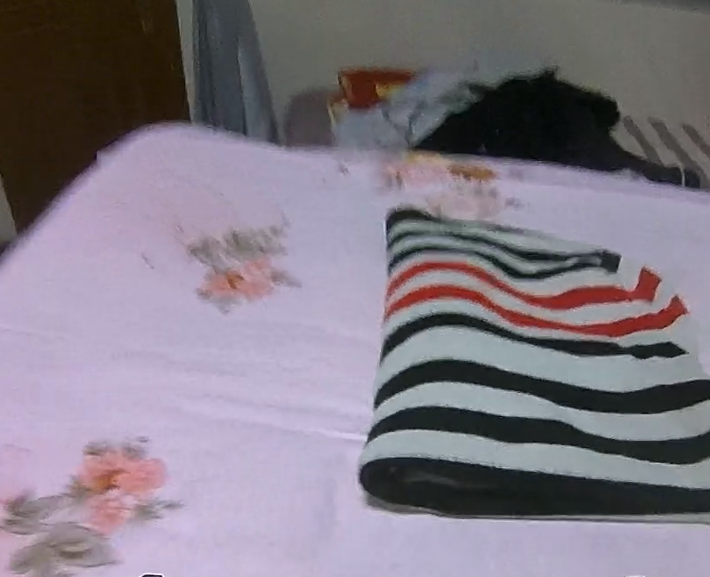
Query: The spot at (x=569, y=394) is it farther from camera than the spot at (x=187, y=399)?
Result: no
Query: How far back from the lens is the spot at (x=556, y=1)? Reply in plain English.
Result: The camera is separated from the spot at (x=556, y=1) by 71.9 in.
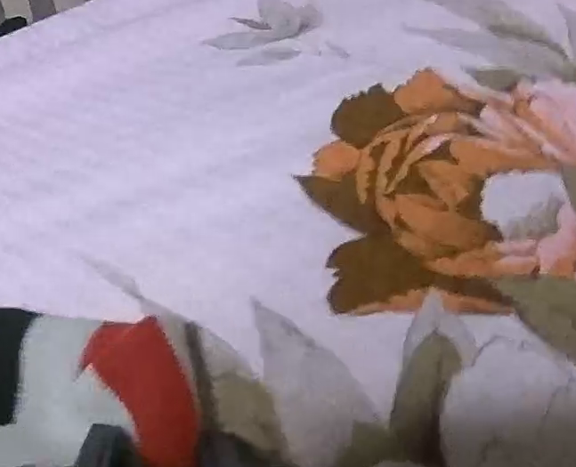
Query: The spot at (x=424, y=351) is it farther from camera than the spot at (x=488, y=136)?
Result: no
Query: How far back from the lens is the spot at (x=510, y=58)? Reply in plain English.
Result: The camera is separated from the spot at (x=510, y=58) by 9.8 in.
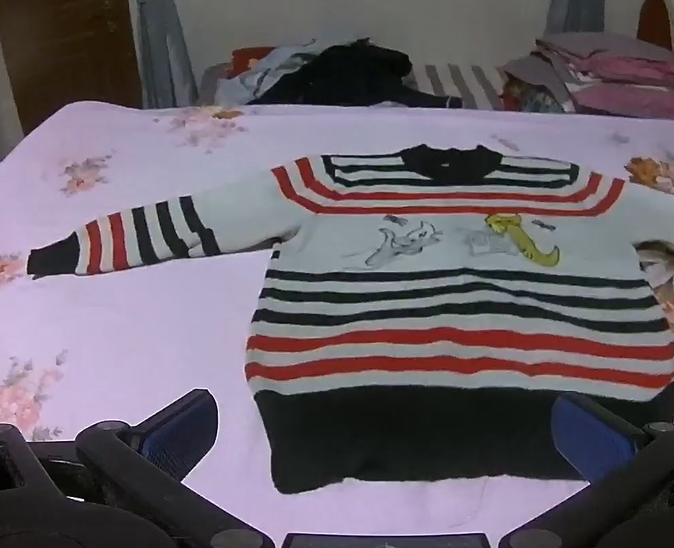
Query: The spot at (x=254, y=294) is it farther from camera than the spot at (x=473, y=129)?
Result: no
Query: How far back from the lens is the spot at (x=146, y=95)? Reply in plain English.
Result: The camera is separated from the spot at (x=146, y=95) by 83.0 in.
